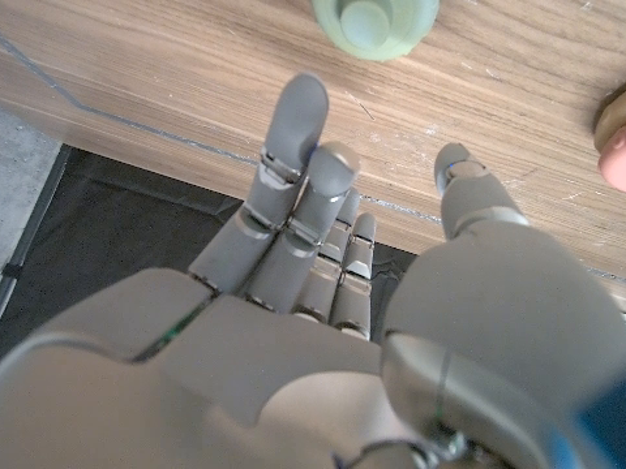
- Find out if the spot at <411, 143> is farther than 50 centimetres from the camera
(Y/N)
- N
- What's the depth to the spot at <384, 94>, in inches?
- about 8.6 inches
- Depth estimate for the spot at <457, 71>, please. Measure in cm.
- about 18.0 centimetres
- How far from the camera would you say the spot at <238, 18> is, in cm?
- about 19.9 centimetres
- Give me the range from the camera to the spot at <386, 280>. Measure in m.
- about 0.665 metres
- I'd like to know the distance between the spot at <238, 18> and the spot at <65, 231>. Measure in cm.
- about 67.9 centimetres
